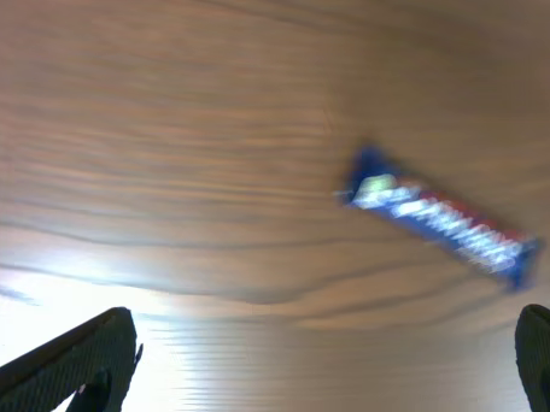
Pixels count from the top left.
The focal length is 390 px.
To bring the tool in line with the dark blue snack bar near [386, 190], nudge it right.
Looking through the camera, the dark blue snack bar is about 24 cm away.
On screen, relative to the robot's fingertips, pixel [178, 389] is lower.
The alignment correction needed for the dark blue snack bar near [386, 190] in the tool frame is 4 cm right and 3 cm down.
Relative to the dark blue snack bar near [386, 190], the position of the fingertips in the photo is lower.
